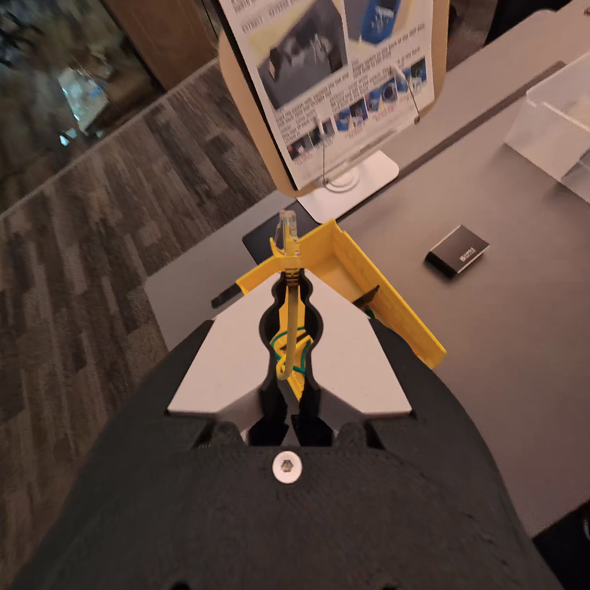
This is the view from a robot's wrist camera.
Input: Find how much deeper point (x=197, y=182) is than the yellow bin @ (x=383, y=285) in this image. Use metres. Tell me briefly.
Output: Approximately 1.33 m.
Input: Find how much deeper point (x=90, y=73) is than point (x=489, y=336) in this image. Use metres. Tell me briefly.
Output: Approximately 1.79 m.
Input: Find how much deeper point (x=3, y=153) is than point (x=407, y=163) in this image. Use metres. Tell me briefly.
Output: Approximately 1.94 m.
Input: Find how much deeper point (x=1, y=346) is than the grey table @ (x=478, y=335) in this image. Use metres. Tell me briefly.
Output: Approximately 1.26 m.
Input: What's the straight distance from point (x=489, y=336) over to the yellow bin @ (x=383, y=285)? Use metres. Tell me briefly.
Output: They're about 0.21 m apart.
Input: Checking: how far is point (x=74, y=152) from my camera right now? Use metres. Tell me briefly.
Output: I'd say 2.21 m.
